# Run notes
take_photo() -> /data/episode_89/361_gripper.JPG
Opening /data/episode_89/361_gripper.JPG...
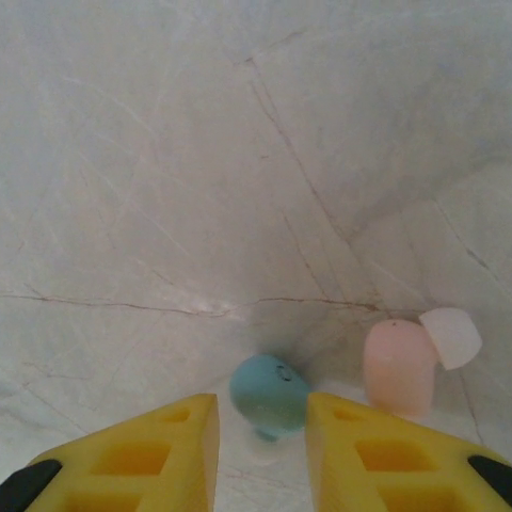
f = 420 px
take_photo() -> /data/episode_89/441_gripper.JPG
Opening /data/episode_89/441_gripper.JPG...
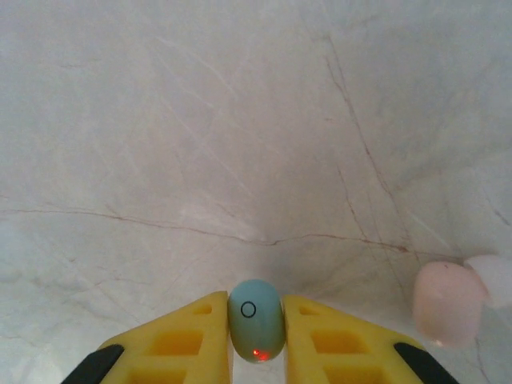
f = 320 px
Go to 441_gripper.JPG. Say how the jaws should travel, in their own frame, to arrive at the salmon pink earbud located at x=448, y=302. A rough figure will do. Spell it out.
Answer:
right: five centimetres, up: two centimetres, back: one centimetre
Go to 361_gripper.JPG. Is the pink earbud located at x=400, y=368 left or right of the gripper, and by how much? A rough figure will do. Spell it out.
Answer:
right: three centimetres
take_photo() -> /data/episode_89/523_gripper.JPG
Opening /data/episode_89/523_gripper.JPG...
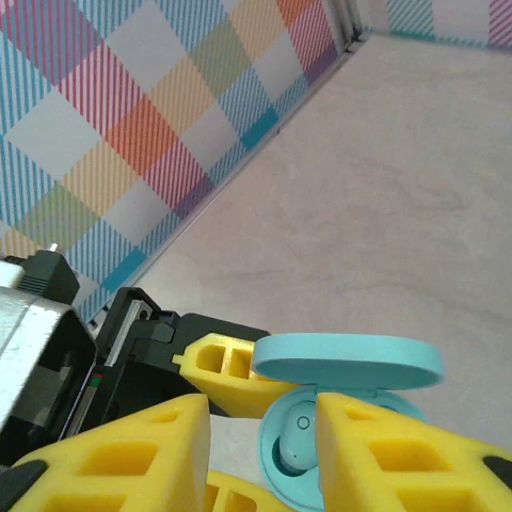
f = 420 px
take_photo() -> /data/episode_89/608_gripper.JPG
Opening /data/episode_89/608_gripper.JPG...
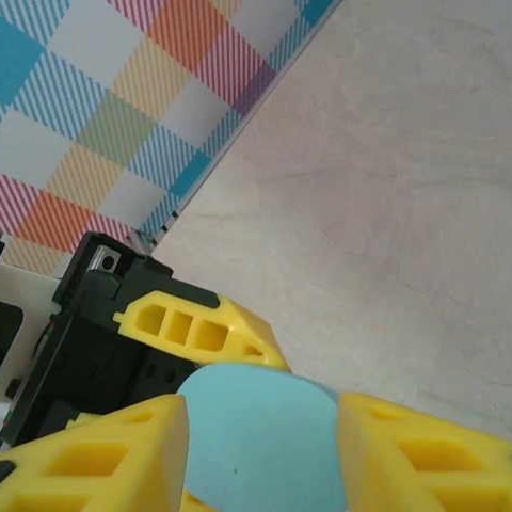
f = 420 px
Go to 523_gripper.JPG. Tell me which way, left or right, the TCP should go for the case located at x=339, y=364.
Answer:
right
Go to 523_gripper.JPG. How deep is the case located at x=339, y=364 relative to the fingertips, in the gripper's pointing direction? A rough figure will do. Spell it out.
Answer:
three centimetres
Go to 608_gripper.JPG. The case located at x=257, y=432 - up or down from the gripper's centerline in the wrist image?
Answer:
down
